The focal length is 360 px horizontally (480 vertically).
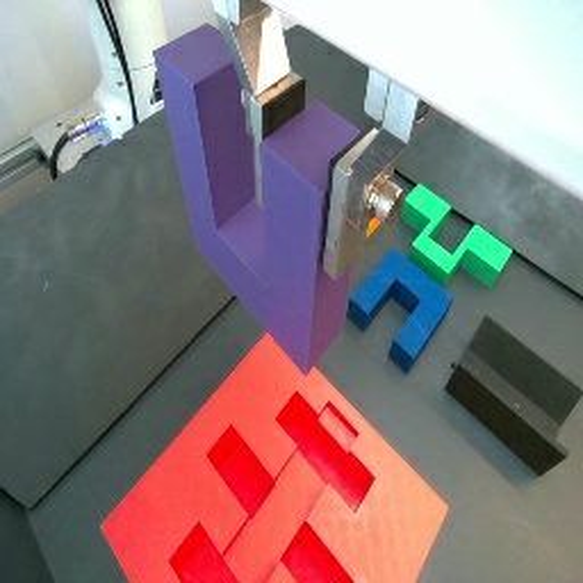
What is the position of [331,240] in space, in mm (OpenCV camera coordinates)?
(17, -15, 133)

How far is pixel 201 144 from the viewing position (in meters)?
0.17

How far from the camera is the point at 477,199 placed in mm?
575

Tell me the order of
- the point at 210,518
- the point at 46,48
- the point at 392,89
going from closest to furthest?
the point at 392,89
the point at 210,518
the point at 46,48

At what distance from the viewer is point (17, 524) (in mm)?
357

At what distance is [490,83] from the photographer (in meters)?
0.06

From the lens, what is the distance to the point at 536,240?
0.53 m

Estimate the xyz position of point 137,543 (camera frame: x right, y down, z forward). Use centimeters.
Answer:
(-13.2, 16.8, 31.7)

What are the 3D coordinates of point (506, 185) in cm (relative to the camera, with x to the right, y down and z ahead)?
(34.5, -12.7, 54.9)

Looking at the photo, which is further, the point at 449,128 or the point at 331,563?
the point at 449,128

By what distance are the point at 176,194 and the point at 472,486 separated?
17.20 inches

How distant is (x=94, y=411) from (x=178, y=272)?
6.17 inches

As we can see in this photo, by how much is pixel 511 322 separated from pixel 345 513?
33.3cm

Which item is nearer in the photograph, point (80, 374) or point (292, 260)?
point (292, 260)

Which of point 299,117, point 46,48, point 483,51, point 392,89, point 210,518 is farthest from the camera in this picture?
point 46,48

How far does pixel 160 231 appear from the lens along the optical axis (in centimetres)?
44.7

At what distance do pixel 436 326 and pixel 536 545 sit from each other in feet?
0.66

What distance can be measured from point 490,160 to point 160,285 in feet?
1.69

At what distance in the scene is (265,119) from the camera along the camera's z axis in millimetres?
134

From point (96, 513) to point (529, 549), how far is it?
17.86 inches

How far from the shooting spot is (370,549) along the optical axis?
0.32 metres

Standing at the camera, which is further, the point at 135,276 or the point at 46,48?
the point at 46,48

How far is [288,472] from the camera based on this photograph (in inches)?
14.01
